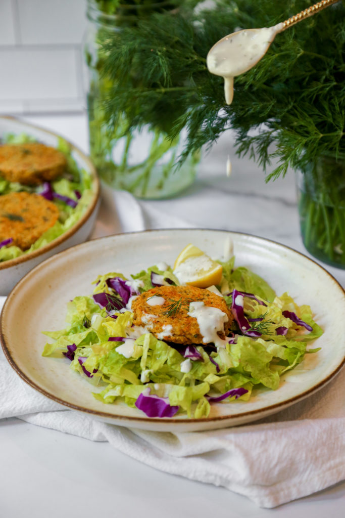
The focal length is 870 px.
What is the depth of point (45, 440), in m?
0.613
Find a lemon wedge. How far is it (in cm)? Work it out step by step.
Position in the image: (197, 268)
Edge pixels: (177, 257), (220, 280)
Apparent size = √((220 - 177)² + (280 - 257)²) = 49 px
Real size ≈ 4.0 cm
Distance from the camera = focal length · real size / apparent size = 870 · 4.0 / 49 = 71.0 cm
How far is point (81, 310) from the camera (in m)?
0.676
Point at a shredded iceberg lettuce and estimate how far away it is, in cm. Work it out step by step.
Position in the image: (162, 361)
Edge pixels: (42, 353), (322, 332)
Apparent size = √((322 - 42)² + (353 - 332)²) = 281 px
Real size ≈ 19.8 cm
Distance from the camera = focal length · real size / apparent size = 870 · 19.8 / 281 = 61.3 cm
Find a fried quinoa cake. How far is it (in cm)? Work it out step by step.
Position in the image: (176, 313)
Edge pixels: (133, 310), (231, 315)
Apparent size = √((231 - 133)² + (315 - 310)²) = 98 px
Real size ≈ 7.1 cm
Distance from the camera = focal length · real size / apparent size = 870 · 7.1 / 98 = 63.0 cm
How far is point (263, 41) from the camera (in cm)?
61.2
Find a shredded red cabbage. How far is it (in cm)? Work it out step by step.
Position in the image: (155, 405)
Edge pixels: (137, 398), (175, 413)
Apparent size = √((175 - 137)² + (413 - 398)²) = 41 px
Real size ≈ 2.7 cm
Distance from the camera = focal length · real size / apparent size = 870 · 2.7 / 41 = 57.3 cm
